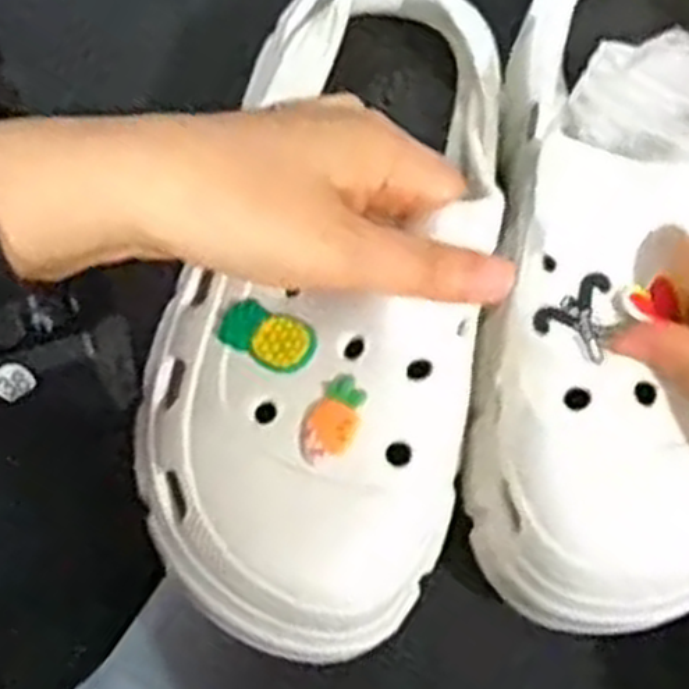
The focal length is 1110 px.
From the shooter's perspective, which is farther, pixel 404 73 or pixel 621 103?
pixel 404 73

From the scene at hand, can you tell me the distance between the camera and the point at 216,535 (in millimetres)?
343

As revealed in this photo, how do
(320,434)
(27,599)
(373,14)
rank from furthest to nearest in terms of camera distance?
(27,599) → (373,14) → (320,434)

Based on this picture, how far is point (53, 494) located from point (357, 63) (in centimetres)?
48.8

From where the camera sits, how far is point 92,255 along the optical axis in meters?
0.320

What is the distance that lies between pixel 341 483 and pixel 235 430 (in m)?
0.039

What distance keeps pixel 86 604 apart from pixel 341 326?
0.499 m

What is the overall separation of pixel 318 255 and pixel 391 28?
0.132 metres

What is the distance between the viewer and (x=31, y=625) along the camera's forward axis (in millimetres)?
773

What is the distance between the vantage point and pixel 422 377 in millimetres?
346

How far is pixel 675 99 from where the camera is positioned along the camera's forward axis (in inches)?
13.86

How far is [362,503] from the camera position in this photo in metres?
0.343

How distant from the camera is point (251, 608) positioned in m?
0.339

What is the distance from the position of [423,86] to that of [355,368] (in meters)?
0.128

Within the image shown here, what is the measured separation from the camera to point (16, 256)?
31.2 centimetres

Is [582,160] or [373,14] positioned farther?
[373,14]

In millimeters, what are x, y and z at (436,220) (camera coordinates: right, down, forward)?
(28, -38, 342)

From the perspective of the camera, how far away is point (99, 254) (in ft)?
1.050

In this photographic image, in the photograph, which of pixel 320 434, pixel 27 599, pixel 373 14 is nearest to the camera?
pixel 320 434

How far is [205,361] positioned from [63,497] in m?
0.465

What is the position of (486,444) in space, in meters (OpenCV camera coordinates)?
(0.048, 0.034, 0.375)

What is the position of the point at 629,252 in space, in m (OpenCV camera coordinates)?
(0.090, -0.029, 0.348)

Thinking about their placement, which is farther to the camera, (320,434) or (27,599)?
(27,599)
